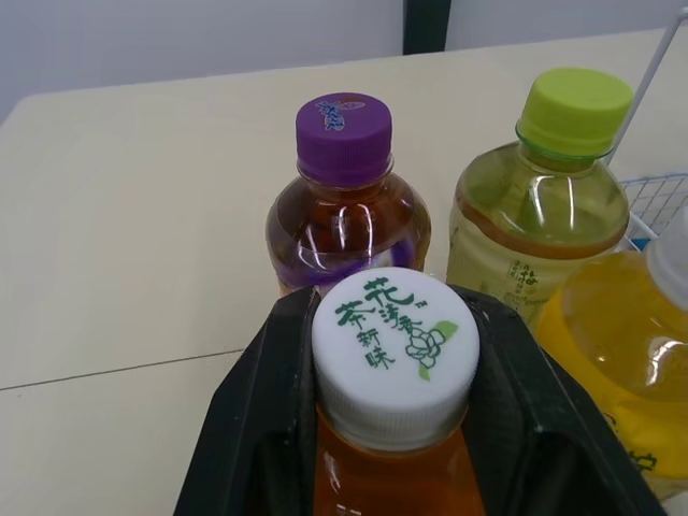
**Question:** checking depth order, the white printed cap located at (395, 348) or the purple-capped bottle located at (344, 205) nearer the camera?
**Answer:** The white printed cap

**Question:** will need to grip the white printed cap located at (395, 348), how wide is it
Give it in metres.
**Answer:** 0.028 m

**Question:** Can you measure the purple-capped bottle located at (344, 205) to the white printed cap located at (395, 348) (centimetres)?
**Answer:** 7.2 cm

